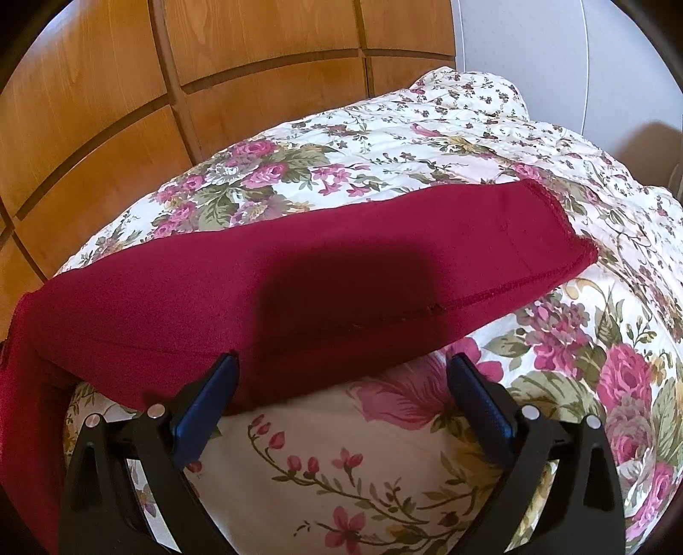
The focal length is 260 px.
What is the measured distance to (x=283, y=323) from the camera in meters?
0.113

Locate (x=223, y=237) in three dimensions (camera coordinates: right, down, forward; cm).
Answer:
(-7.5, -3.1, 15.4)

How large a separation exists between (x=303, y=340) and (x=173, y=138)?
0.417 metres

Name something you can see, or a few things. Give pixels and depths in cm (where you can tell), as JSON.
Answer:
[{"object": "flowered bedspread", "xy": [384, 470], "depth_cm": 7.0}, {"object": "dark red garment", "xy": [342, 265], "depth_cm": 12.9}, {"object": "white wall", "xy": [555, 51]}]

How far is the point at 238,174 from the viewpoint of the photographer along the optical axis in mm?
250

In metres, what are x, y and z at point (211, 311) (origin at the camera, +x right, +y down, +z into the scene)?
(-0.065, 0.013, 0.119)

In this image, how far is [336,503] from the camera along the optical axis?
63 mm

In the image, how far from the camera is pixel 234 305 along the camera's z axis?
121 mm

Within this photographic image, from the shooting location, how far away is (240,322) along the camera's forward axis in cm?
11.5

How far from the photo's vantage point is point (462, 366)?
8.4 cm

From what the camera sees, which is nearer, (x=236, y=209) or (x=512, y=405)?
(x=512, y=405)

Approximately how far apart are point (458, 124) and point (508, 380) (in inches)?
15.83

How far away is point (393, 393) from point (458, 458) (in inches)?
1.41

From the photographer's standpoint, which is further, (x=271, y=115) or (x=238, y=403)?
(x=271, y=115)

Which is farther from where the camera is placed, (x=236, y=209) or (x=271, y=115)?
(x=271, y=115)

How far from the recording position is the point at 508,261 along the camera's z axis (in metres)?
0.123

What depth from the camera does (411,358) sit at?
9.9 centimetres

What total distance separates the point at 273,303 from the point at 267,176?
0.560 feet
